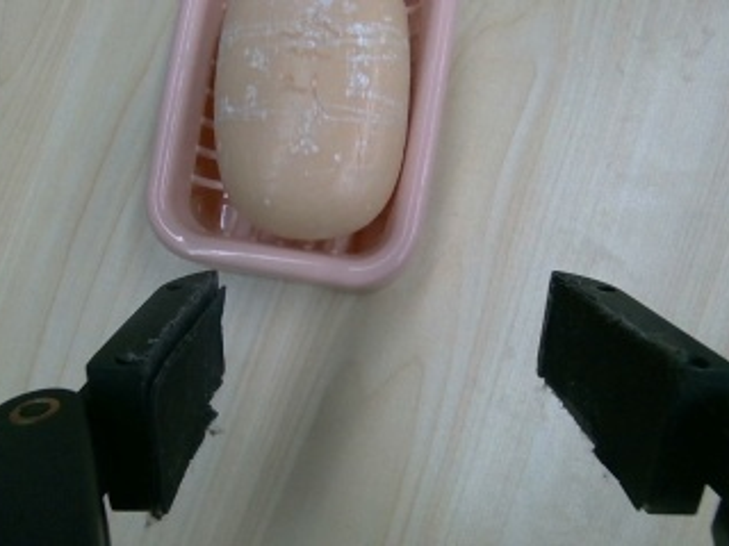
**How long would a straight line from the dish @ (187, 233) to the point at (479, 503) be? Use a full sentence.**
The real-world distance between the dish @ (187, 233) and the point at (479, 503) is approximately 13.5 cm.

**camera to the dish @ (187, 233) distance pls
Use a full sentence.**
The scene depth at the dish @ (187, 233) is 14.7 cm.

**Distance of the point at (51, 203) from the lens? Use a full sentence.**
The scene depth at the point at (51, 203) is 17.9 cm.

